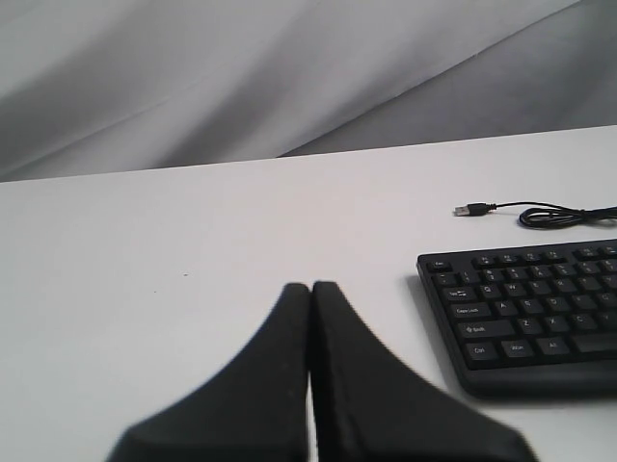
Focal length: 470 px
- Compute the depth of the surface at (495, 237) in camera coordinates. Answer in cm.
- Approximately 48.6 centimetres.
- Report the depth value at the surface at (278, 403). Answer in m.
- 0.065 metres from the camera.
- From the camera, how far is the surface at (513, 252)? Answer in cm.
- I'd say 41.1 centimetres.
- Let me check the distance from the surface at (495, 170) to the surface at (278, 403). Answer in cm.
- Roughly 60.0 centimetres in a straight line.
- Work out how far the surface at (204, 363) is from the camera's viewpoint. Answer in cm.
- Maybe 34.8 centimetres.
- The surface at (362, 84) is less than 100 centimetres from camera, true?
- Yes.
